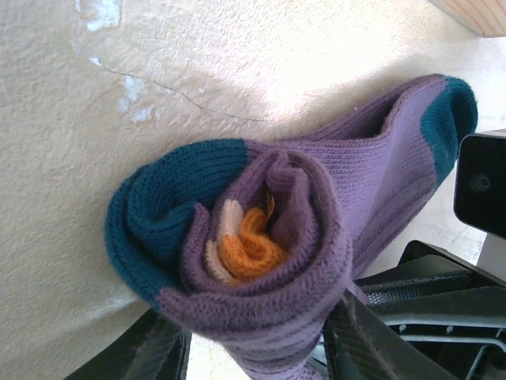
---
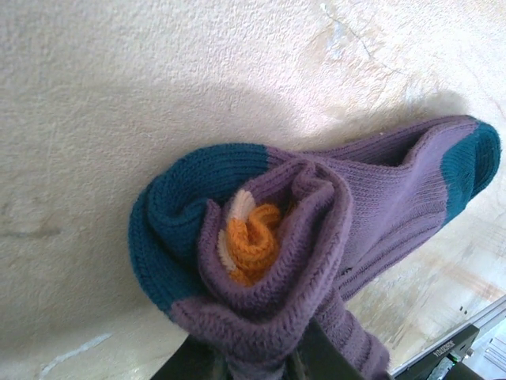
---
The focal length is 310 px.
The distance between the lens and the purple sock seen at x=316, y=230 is 7.8 cm.
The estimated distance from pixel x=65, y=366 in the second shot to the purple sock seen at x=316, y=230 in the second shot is 8.2 cm.
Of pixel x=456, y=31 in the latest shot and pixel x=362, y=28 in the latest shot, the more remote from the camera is pixel x=456, y=31 in the latest shot.
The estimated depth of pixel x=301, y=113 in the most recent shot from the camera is 10.0 cm.
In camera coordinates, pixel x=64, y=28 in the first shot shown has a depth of 6.2 cm.
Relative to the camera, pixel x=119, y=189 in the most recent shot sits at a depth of 7.7 cm.
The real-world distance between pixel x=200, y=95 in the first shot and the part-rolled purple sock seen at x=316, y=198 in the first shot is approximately 4.2 cm.
